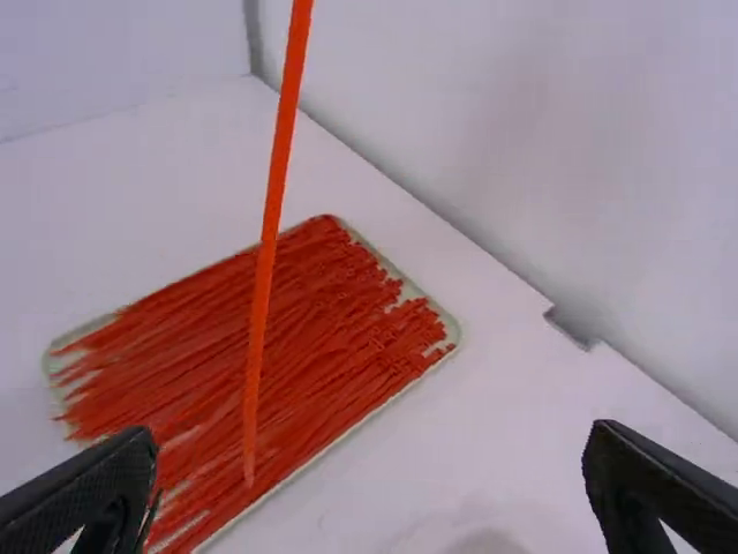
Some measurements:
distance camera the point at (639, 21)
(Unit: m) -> 0.387 metres
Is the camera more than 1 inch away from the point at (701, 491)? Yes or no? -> Yes
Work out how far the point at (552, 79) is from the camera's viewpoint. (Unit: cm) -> 46.3 centimetres
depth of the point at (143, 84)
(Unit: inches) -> 29.4 inches
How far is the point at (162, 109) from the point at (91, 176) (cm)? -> 19.7 centimetres
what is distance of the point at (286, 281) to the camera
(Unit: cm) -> 52.8 centimetres
